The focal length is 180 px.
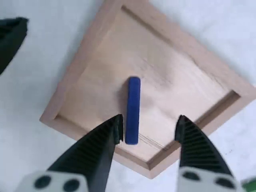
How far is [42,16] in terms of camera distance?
115 millimetres

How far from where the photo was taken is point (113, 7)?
0.108m

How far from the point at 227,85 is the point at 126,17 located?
87 millimetres

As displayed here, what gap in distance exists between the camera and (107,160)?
103 mm

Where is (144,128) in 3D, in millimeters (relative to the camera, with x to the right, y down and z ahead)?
(11, 28, 155)

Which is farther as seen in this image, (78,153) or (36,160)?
(36,160)

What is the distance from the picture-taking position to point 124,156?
0.167 m

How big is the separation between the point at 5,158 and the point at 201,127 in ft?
0.626

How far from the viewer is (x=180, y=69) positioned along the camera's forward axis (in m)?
0.128

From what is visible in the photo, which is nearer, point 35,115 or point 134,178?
point 35,115

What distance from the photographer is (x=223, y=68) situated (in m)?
0.120

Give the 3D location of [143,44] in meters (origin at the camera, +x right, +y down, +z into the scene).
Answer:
(0.008, -0.034, 0.120)

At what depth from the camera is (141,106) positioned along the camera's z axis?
0.472 ft

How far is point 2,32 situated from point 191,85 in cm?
11.7

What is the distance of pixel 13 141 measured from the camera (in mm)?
170

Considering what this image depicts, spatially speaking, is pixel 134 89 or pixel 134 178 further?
pixel 134 178

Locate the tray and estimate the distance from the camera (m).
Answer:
(80, 60), 0.126 m

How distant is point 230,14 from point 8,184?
26.7 centimetres
